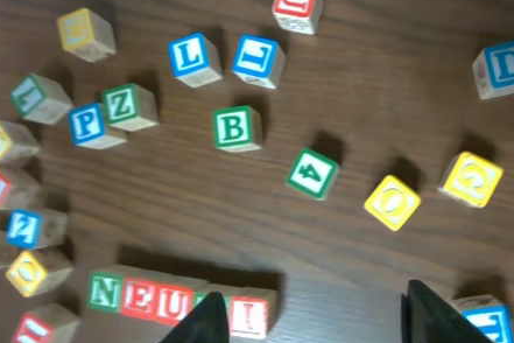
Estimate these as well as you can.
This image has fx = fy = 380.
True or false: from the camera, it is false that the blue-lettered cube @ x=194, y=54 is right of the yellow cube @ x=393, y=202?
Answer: true
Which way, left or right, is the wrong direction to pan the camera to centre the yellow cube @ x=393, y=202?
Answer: left
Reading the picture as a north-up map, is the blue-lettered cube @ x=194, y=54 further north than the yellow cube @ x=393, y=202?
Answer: yes
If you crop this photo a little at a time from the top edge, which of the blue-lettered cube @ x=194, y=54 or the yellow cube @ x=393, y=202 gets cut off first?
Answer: the blue-lettered cube
